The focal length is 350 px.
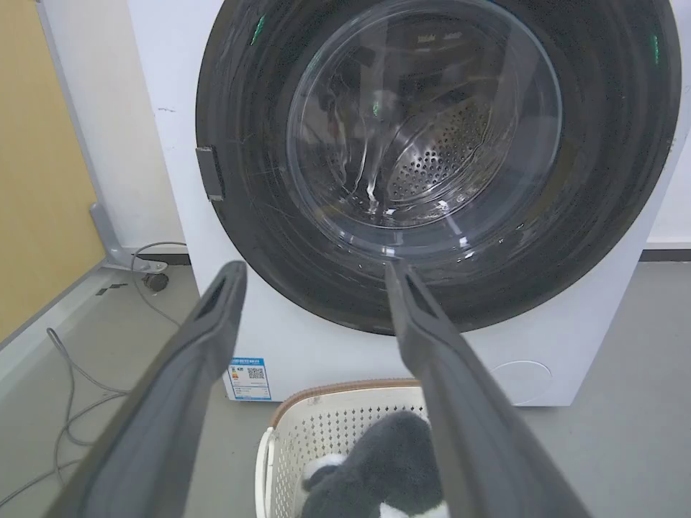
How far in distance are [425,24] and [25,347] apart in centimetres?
104.5

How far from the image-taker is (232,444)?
0.599 m

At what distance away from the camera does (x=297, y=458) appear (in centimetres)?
52.5

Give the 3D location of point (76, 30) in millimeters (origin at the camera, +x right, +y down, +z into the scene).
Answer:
(-661, -564, 785)

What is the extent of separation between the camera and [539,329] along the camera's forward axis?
531 mm

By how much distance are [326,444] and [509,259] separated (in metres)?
0.378

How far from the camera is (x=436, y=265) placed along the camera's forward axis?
18.94 inches

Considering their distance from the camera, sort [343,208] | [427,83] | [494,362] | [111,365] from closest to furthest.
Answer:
[427,83]
[343,208]
[494,362]
[111,365]

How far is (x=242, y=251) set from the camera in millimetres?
441

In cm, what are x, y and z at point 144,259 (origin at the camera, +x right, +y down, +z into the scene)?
(-64.4, 0.3, 108.6)

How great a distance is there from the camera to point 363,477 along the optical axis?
0.443 m

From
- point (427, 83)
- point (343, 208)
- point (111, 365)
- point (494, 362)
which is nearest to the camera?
point (427, 83)

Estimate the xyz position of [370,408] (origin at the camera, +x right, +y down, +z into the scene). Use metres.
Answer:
(0.036, 0.224, 0.534)

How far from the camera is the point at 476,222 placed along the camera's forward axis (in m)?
0.478

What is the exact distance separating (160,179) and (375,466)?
35.87 inches

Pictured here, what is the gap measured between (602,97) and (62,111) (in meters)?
1.129

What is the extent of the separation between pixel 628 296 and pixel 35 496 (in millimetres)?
1310

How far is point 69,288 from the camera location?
891 mm

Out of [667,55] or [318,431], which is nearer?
[667,55]

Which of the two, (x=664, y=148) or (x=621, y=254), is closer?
(x=664, y=148)

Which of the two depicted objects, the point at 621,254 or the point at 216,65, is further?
the point at 621,254

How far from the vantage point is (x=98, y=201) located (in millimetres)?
961

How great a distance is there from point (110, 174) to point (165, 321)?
0.471 metres
